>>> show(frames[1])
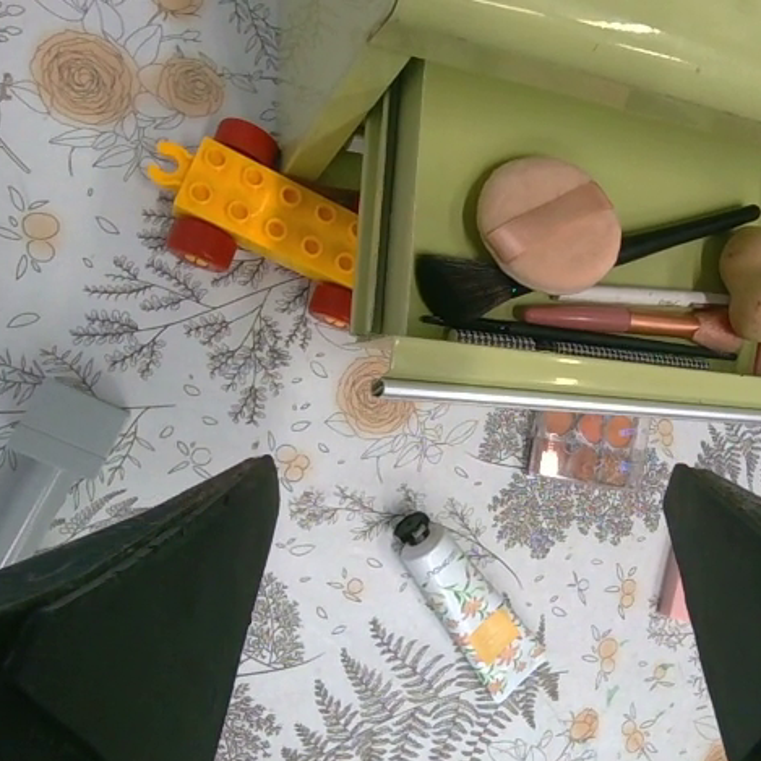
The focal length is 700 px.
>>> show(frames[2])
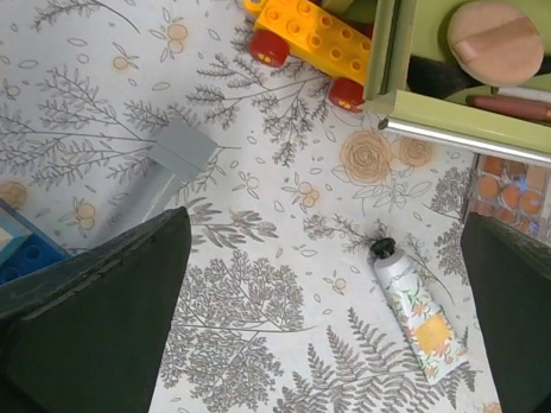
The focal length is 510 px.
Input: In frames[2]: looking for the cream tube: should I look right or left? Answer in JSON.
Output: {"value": "right"}
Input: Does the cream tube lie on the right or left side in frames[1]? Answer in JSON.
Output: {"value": "right"}
